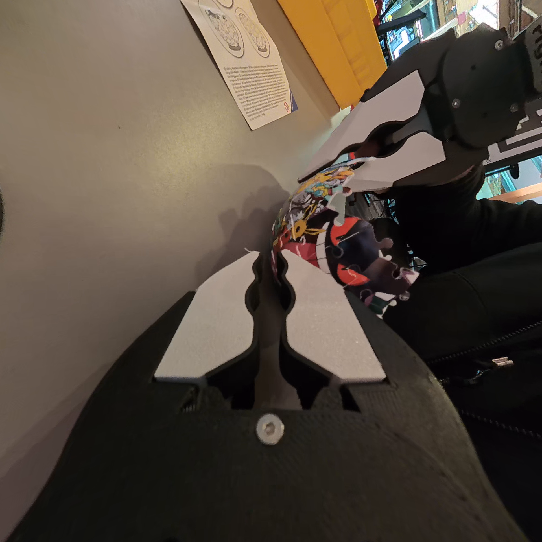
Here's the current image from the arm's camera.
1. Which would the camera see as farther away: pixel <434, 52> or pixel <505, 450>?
pixel <505, 450>
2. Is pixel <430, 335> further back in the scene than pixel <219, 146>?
yes
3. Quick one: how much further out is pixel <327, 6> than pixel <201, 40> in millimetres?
150
